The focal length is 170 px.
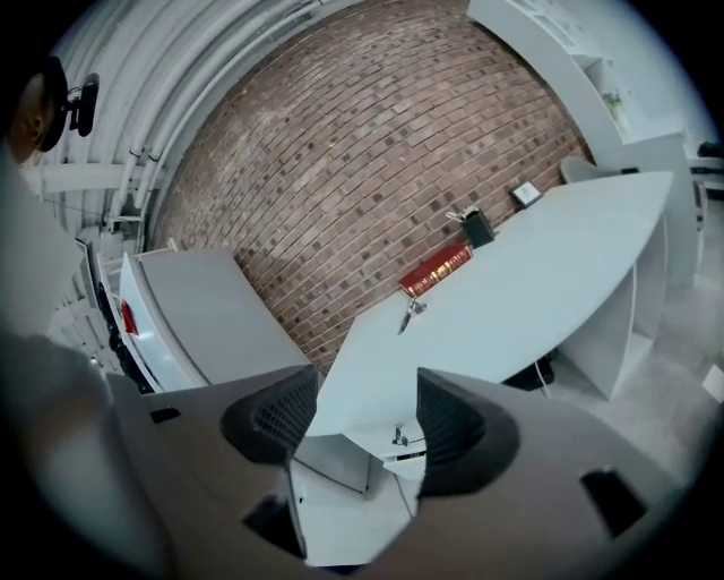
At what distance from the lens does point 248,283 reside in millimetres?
832

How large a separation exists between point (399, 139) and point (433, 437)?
89.6 cm

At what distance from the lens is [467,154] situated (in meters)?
0.566

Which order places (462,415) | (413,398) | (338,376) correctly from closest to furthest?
(462,415)
(413,398)
(338,376)

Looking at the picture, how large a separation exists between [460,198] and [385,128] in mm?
455

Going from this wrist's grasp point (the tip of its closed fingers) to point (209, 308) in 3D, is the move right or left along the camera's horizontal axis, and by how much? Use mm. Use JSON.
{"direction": "left", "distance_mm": 620}

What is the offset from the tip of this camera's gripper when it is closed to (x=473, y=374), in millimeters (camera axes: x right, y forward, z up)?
(170, 105, -77)

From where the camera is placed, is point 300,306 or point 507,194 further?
point 300,306

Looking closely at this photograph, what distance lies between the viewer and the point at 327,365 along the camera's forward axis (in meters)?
0.986

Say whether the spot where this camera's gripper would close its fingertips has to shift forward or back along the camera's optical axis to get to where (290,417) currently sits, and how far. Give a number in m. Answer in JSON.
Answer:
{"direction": "back", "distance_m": 0.044}

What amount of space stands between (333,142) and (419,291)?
0.756 m

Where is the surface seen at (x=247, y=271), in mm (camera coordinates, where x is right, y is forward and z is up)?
(-688, 897, 91)

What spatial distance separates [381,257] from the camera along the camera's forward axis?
0.757 m

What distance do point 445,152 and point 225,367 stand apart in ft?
4.012

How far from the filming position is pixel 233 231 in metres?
0.841

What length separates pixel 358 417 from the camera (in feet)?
0.906

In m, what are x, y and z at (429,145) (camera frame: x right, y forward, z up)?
(0.282, 0.585, 0.606)

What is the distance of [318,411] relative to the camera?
0.352 meters

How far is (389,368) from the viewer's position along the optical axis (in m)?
0.352

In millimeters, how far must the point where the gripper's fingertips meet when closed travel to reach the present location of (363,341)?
464

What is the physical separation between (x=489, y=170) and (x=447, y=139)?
0.228 metres

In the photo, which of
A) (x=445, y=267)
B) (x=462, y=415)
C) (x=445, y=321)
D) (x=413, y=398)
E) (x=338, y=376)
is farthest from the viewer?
(x=445, y=267)

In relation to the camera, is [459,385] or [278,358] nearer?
[459,385]

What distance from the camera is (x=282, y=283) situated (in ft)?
2.879

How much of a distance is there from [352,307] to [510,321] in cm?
68.5

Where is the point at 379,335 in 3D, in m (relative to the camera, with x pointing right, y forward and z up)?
(0.049, 0.517, -0.153)
